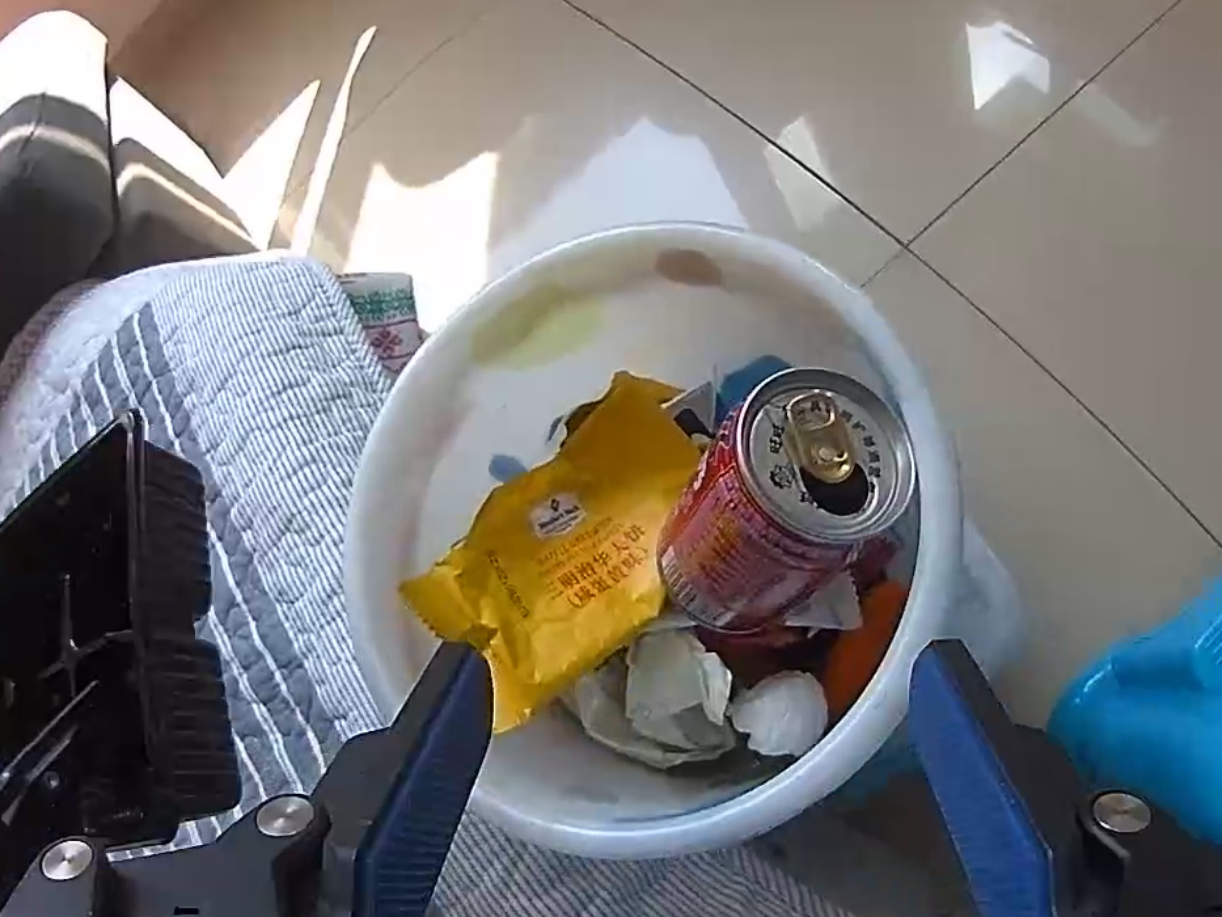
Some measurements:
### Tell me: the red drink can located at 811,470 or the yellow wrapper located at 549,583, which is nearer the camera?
red drink can

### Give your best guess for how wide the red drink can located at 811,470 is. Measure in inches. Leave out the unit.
1.8

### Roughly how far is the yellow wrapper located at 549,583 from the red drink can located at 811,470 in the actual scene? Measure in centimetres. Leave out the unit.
10.3

